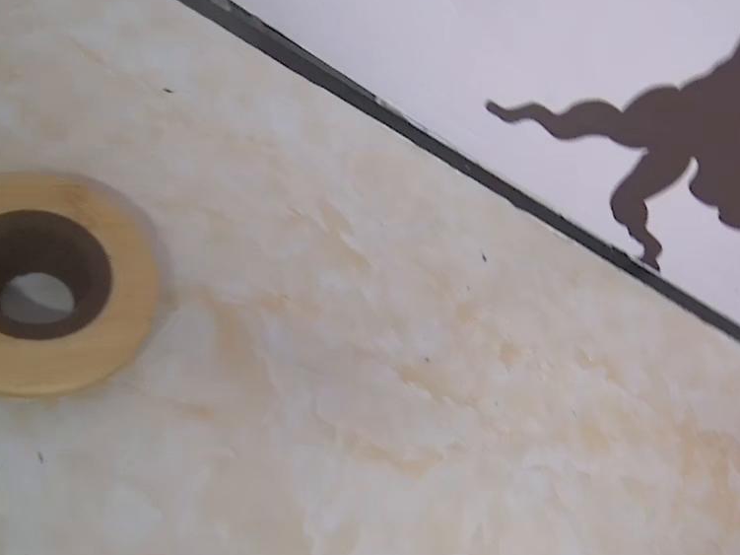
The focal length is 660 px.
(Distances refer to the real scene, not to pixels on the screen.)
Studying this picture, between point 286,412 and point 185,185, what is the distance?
0.440 ft

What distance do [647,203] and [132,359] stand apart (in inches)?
15.52

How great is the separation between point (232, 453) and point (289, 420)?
0.04 meters

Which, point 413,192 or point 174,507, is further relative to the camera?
point 413,192

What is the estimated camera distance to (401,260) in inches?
16.51

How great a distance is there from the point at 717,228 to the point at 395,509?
13.83 inches

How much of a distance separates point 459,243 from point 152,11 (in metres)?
0.23

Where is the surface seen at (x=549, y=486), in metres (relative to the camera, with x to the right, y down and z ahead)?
(0.108, 0.117, 0.379)

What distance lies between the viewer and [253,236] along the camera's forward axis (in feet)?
1.26

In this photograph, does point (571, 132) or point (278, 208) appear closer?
point (278, 208)

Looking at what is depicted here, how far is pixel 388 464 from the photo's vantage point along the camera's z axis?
345 millimetres

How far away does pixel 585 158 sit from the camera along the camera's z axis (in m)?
0.50

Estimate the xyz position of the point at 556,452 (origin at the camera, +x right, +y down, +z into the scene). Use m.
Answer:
(0.116, 0.102, 0.394)

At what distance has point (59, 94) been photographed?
14.94 inches

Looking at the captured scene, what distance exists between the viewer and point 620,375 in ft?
1.47

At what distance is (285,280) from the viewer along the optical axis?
1.236ft

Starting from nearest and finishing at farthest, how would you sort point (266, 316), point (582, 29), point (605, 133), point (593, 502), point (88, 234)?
point (88, 234)
point (266, 316)
point (593, 502)
point (582, 29)
point (605, 133)

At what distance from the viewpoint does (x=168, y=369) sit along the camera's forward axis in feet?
1.07

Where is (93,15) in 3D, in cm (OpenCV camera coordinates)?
(-16.1, -14.1, 41.5)

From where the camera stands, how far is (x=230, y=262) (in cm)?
36.9

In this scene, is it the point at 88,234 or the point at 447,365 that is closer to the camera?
the point at 88,234

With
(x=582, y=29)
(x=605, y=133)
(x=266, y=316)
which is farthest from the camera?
(x=605, y=133)

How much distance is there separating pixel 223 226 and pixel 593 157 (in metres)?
0.28
